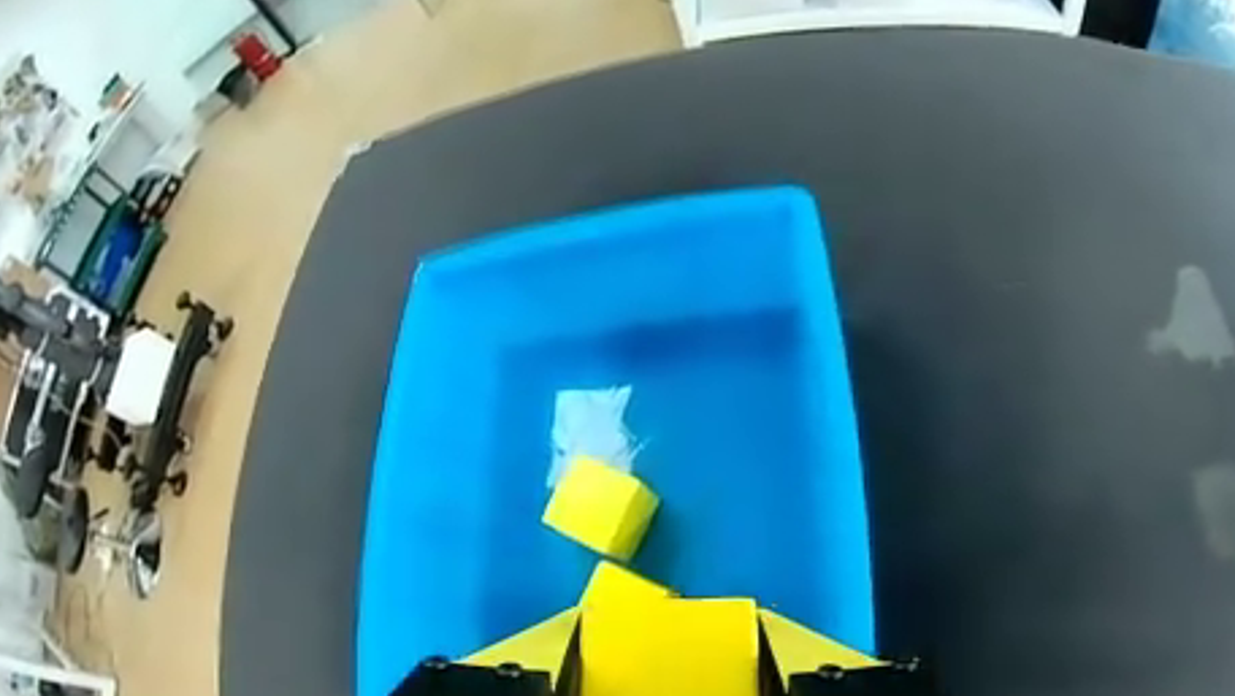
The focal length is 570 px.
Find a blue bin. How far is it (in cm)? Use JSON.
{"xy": [691, 301], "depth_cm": 25.2}
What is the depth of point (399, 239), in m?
0.35
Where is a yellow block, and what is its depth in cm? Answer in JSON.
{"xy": [602, 510], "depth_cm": 20.7}
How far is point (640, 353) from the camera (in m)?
0.27
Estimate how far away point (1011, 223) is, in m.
0.25
